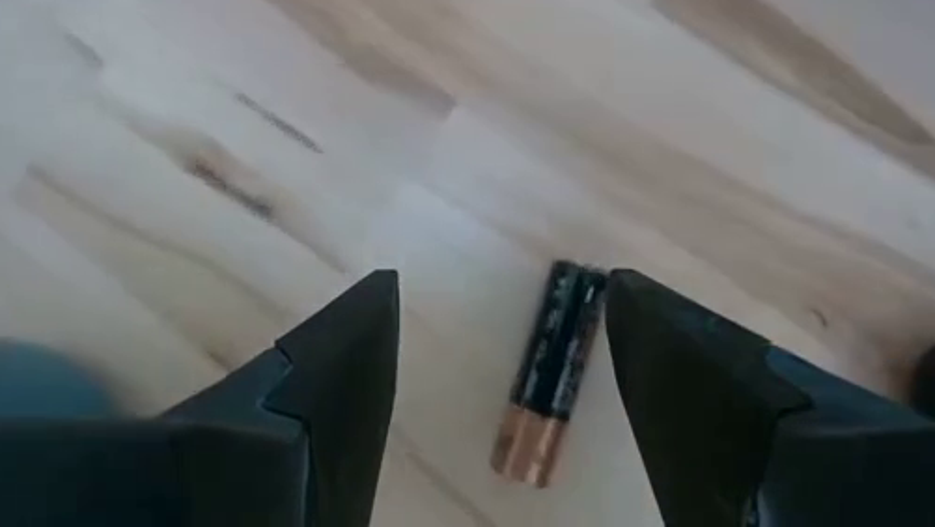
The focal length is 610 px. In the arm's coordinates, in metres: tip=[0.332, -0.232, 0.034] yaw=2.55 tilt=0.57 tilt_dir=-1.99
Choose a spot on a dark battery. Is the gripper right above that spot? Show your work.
Dark battery: at (544, 389)
Going straight down, the gripper lands at: (503, 300)
Offset right in the image ~ 0.009 m
Offset up in the image ~ -0.019 m
Image right, in the arm's axes = (cos(yaw), sin(yaw)) = (cos(2.55), sin(2.55)) = (-0.830, 0.558)
Image up, in the arm's axes = (-sin(yaw), cos(yaw)) = (-0.558, -0.830)
Move = offset right * image right + offset up * image up = 0.009 * (-0.830, 0.558) + (-0.019) * (-0.558, -0.830) = (0.003, 0.021) m
Goal = tip + move = (0.332, -0.232) + (0.003, 0.021) = (0.335, -0.211) m
Distance to move = sqrt(0.003**2 + 0.021**2) = 0.021 m
Lined up (within 0.02 m)? 0.021 >= 0.02, so no
